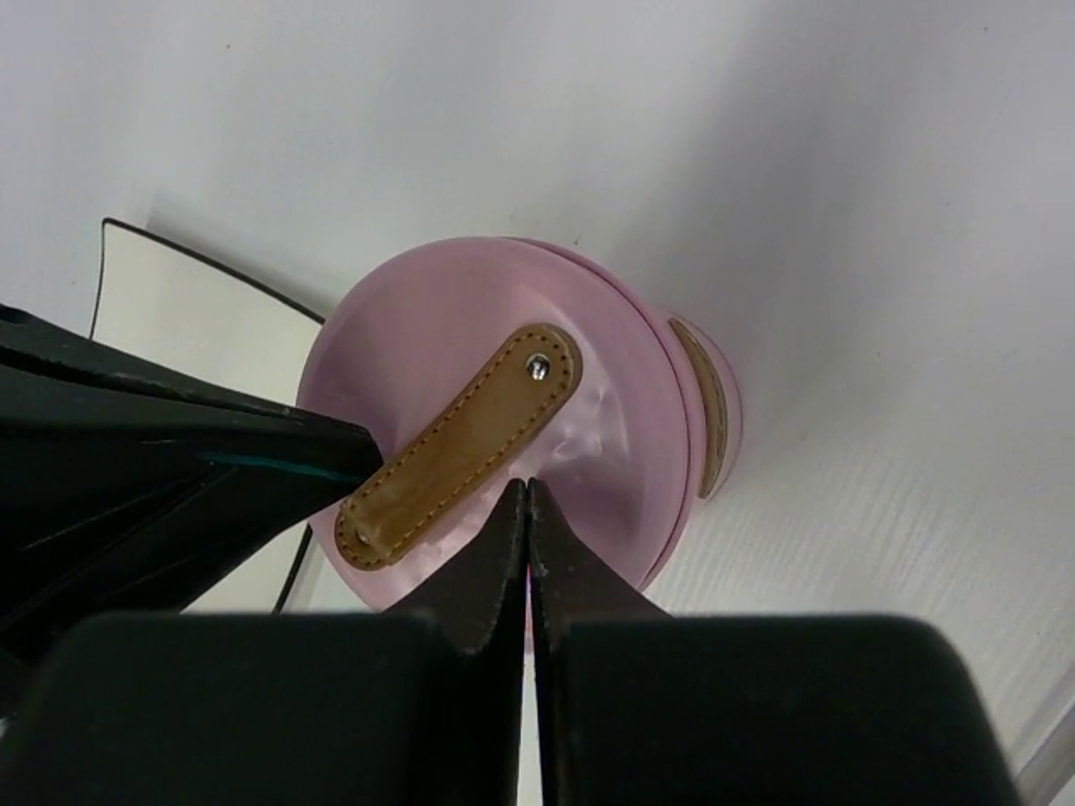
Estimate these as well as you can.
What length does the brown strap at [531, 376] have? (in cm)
7 centimetres.

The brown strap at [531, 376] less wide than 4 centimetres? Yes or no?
Yes.

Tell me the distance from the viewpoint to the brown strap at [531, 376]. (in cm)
15 centimetres.

